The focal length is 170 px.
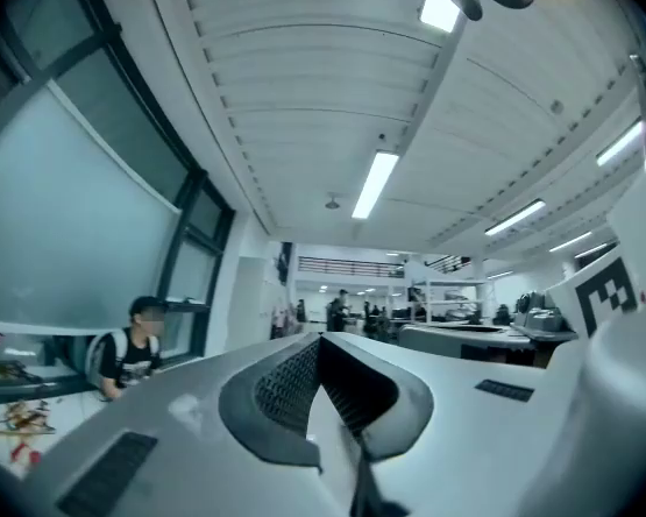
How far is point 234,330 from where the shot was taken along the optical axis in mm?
2065

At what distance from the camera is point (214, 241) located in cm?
217.5

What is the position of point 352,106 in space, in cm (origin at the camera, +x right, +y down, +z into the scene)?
(25.3, -125.9, 117.4)

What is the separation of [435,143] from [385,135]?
55.7 centimetres

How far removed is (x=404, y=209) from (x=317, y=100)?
210.0 centimetres

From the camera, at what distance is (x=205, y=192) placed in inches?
69.44

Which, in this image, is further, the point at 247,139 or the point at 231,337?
the point at 231,337

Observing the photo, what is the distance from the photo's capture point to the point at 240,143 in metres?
1.56

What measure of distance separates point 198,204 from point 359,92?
6.440 feet

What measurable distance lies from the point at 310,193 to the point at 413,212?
5.710ft

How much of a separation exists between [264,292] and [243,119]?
208.2 cm

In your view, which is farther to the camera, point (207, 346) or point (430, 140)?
point (207, 346)

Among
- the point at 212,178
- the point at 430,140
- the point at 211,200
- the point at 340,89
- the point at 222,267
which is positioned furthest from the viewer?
the point at 222,267

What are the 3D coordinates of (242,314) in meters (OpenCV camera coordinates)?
(-1.033, 0.743, 2.125)

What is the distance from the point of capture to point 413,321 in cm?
337.3

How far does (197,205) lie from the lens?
1691 millimetres

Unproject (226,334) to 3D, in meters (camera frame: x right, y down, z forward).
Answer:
(-1.250, 1.013, 2.048)

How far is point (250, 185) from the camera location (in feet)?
7.05

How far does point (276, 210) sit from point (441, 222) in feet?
10.04

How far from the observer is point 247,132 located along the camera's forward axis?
1428 millimetres

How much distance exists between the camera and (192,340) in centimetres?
187.9

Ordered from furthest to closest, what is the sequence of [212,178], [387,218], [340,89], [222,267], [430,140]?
[387,218] > [222,267] > [212,178] > [430,140] > [340,89]

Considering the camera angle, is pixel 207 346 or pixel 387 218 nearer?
pixel 207 346
